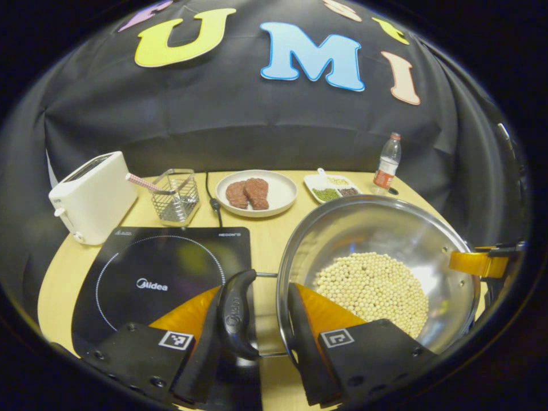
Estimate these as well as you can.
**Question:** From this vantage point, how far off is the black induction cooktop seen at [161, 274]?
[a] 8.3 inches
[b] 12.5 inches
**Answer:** a

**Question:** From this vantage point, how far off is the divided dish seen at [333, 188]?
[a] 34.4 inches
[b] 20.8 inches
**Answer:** b

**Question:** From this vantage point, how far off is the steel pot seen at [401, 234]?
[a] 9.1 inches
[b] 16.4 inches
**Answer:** a

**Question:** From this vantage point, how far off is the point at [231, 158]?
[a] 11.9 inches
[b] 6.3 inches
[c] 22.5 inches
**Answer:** c

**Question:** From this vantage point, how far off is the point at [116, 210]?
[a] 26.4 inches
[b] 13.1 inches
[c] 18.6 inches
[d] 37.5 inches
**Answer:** b

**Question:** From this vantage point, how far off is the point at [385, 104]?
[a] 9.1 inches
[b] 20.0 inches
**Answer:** b

